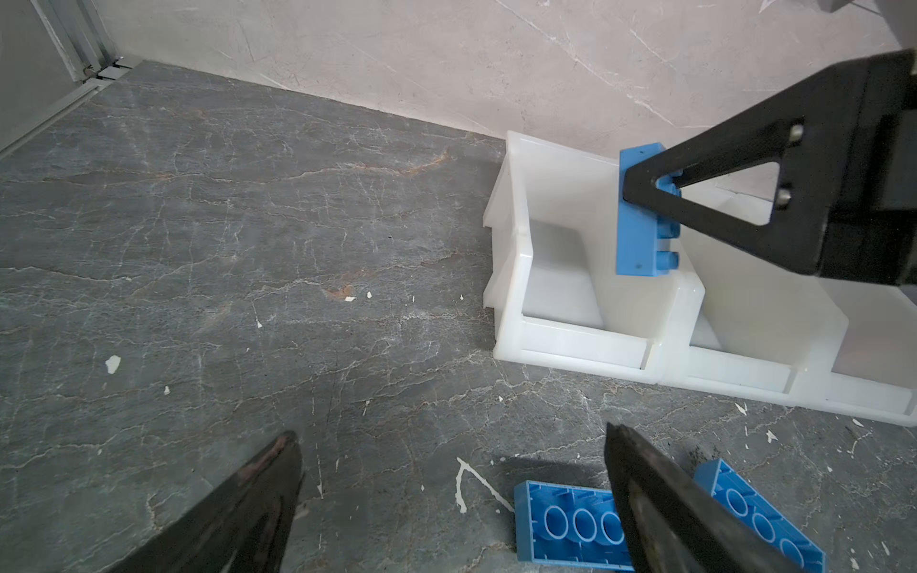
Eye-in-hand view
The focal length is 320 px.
> State the gripper-frame displacement from the fingertips to the upturned blue brick at pixel (571,521).
6.0 centimetres right / 9.7 centimetres down / 3.3 centimetres forward
